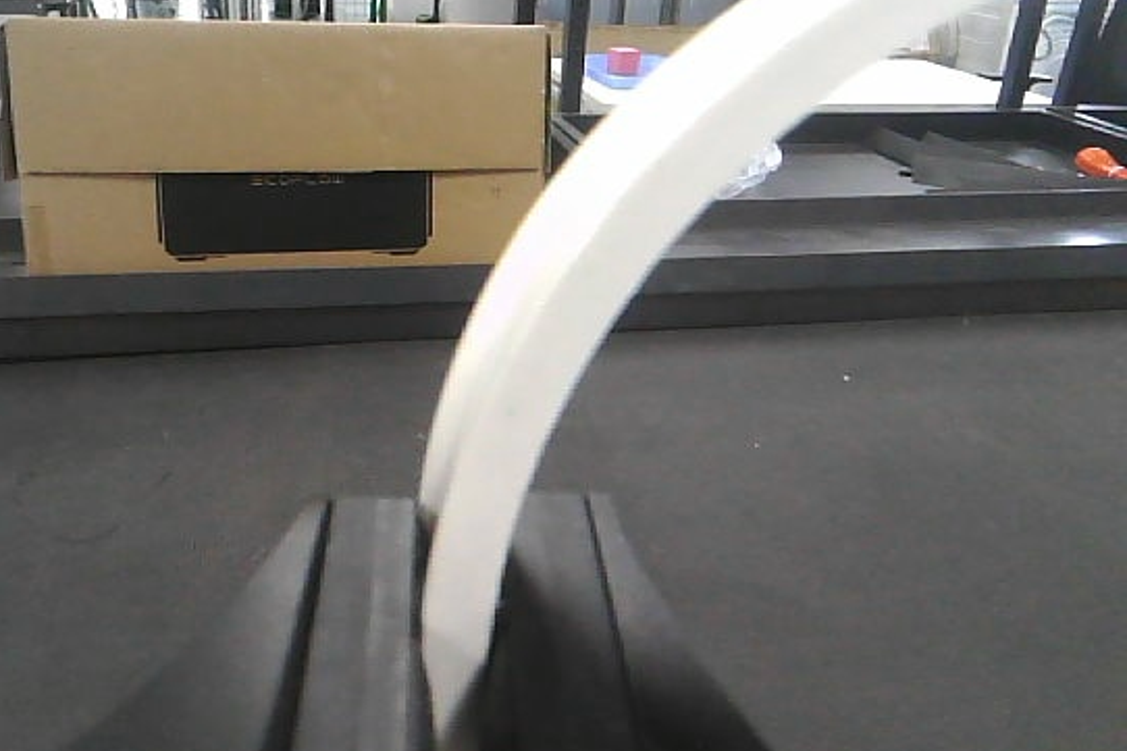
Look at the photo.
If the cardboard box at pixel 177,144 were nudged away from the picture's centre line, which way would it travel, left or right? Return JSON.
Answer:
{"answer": "left"}
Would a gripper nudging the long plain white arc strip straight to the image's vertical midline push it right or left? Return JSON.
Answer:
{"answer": "left"}
